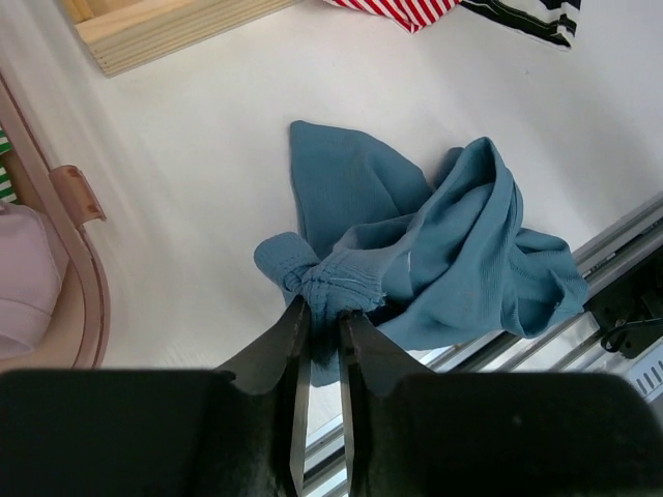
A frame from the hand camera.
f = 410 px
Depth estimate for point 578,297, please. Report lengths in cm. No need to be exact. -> About 35 centimeters.
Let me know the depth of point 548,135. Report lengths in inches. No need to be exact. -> About 17 inches.
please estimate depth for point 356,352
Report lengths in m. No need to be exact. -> About 0.09 meters.
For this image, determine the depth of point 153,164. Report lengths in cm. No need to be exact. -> About 35 centimeters.
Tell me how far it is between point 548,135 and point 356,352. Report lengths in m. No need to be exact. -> About 0.43 meters.
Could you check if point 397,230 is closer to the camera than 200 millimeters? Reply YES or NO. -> NO.
